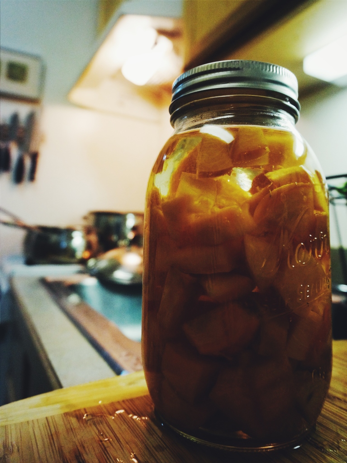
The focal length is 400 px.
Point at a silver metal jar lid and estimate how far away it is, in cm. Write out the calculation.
Location: (237, 79)
Endpoints: (176, 79), (297, 80)
Apparent size = sqrt((297 - 176)^2 + (80 - 79)^2) = 121 px
True size: about 8.4 cm
Depth = focal length * true size / apparent size = 400 * 8.4 / 121 = 27.8 cm
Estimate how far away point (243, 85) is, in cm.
27.6
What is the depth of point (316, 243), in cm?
28.1
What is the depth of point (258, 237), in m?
0.256
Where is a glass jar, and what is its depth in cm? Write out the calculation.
Location: (236, 263)
Endpoints: (234, 60), (239, 449)
Apparent size = sqrt((239 - 234)^2 + (449 - 60)^2) = 389 px
True size: about 25.6 cm
Depth = focal length * true size / apparent size = 400 * 25.6 / 389 = 26.3 cm
